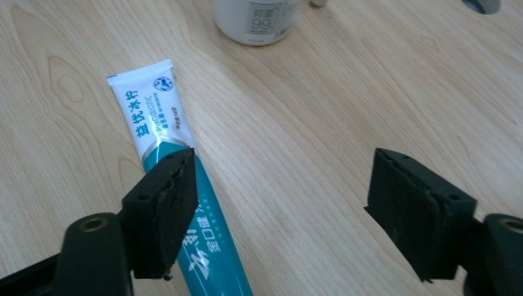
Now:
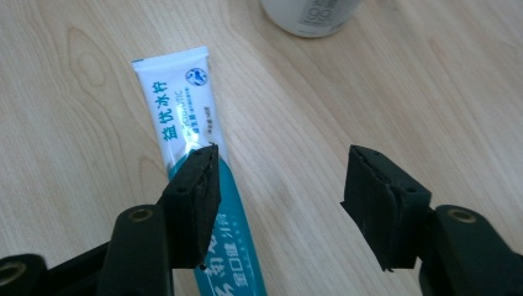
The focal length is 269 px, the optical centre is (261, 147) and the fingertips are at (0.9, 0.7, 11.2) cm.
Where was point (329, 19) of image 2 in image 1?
[271, 27]
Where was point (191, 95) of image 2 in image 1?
[159, 98]
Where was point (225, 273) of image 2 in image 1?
[199, 242]
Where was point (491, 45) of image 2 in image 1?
[414, 38]
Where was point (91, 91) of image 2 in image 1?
[72, 106]
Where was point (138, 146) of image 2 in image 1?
[116, 148]
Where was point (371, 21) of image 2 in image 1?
[311, 28]
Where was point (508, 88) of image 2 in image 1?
[433, 71]
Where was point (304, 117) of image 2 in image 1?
[261, 110]
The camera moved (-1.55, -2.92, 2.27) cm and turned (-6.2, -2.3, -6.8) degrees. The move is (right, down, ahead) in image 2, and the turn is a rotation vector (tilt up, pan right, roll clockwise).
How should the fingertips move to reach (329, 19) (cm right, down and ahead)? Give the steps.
Match in image 1: (271, 27)
Lens distortion: small
Corrected for the turn = (271, 27) rotated by (6.2, 2.3, 6.8) degrees = (300, -7)
Parallax in x = 300 - 329 = -29 px
Pixels from centre = 300 - 261 = 39 px
Depth = (focal length * move right - pixels from centre * move ahead) / parallax = (269 * (-1.55) - 39 * 2.27) / (-29) = (-416.95 - 88.53) / (-29) = -505.48 / (-29) = 17.4 cm
Right of the camera: about 4.5 cm
Down from the camera: about -8.4 cm
From the fingertips = (right, down, depth) - fingertips = (4.5, -8.4, 17.4) - (0.9, 0.7, 11.2) = (3.6, -9.1, 6.2) cm
Between the fingers? no
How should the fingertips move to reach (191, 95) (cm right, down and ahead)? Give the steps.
Match in image 1: (159, 98)
Lens distortion: small
Corrected for the turn = (159, 98) rotated by (6.2, 2.3, 6.8) degrees = (177, 57)
Parallax in y = 57 - 95 = -38 px
Pixels from centre = 57 - 147 = -90 px
Depth = (focal length * move down - pixels from centre * move ahead) / parallax = (269 * (-2.92) - (-90) * 2.27) / (-38) = (-785.48 - (-204.3)) / (-38) = -581.18 / (-38) = 15.3 cm
Right of the camera = (x - centre x) * depth / focal length = (191 - 261) * 15.3 / 269 = -4.0 cm
Down from the camera = (y - centre y) * depth / focal length = (95 - 147) * 15.3 / 269 = -3.0 cm
From the fingertips = (right, down, depth) - fingertips = (-4.0, -3.0, 15.3) - (0.9, 0.7, 11.2) = (-4.9, -3.7, 4.1) cm
Between the fingers? no
